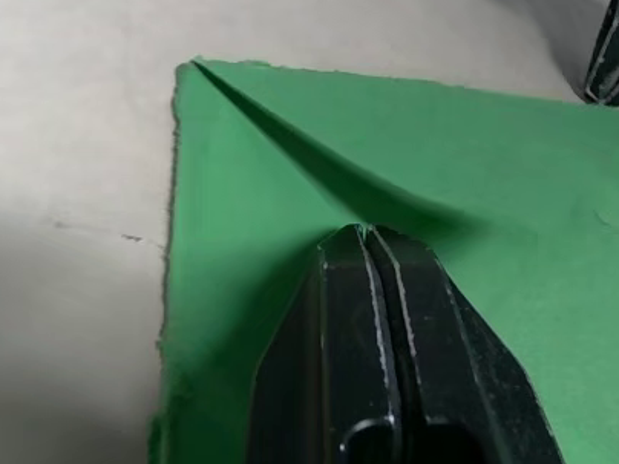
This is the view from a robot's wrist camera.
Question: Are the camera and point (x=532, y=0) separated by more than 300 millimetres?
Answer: no

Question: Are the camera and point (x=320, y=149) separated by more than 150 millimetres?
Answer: no

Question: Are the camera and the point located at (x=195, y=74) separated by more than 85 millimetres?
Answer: yes

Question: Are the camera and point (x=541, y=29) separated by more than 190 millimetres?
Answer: no

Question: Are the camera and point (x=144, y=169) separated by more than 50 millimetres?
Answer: yes

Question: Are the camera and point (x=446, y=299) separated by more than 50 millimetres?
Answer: yes

